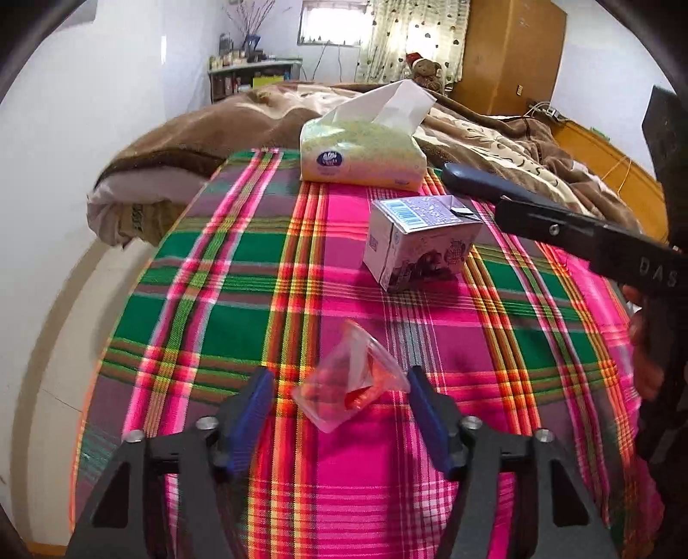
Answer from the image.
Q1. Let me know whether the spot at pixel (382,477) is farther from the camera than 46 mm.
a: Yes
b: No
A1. a

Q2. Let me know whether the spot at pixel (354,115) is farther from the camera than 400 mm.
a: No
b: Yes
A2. a

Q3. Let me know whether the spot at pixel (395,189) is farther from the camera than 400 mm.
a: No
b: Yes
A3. a

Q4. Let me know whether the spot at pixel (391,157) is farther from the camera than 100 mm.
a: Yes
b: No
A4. a

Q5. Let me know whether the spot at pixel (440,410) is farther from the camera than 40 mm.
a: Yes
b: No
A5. a

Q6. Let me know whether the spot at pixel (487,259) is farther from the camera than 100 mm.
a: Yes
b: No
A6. a

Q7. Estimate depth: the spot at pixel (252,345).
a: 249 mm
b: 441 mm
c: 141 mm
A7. c

